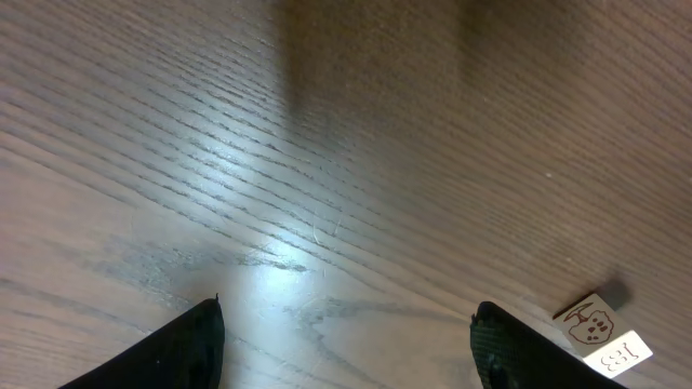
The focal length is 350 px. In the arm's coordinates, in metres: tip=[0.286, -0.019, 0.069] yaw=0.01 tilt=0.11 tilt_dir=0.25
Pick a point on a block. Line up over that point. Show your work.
Block: at (611, 349)
Going straight down, the gripper lands at: (328, 194)
Offset right in the picture ~ 0.151 m
Offset up in the picture ~ -0.084 m
Picture right, in the arm's axes = (cos(yaw), sin(yaw)) = (cos(0.01), sin(0.01)) = (1.000, 0.010)
Picture up, in the arm's axes = (-sin(yaw), cos(yaw)) = (-0.010, 1.000)
Move = offset right * picture right + offset up * picture up = 0.151 * (1.000, 0.010) + (-0.084) * (-0.010, 1.000) = (0.152, -0.082) m
Target = tip + move = (0.286, -0.019) + (0.152, -0.082) = (0.438, -0.101) m
Length of the move = sqrt(0.152**2 + (-0.082)**2) = 0.173 m
Lined up before the move (within 0.02 m)? 0.173 >= 0.02, so no
